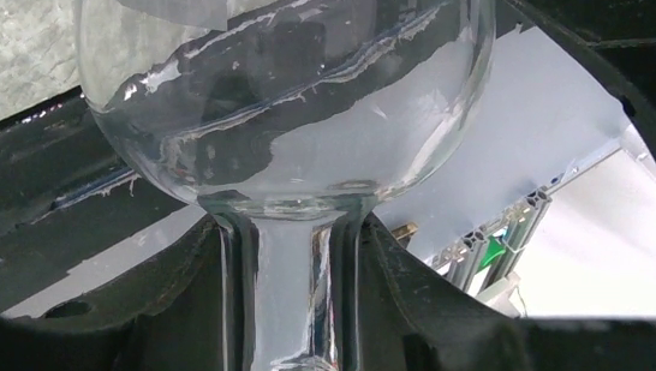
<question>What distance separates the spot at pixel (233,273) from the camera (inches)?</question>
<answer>4.6 inches</answer>
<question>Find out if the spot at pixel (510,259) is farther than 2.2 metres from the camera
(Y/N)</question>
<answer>N</answer>
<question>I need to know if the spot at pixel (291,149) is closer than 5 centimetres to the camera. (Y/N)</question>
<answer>N</answer>
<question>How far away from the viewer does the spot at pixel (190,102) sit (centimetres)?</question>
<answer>9.7 centimetres</answer>
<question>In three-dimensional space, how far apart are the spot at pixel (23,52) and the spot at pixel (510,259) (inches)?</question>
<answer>32.7 inches</answer>
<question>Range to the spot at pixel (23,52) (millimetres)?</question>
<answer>216 millimetres</answer>
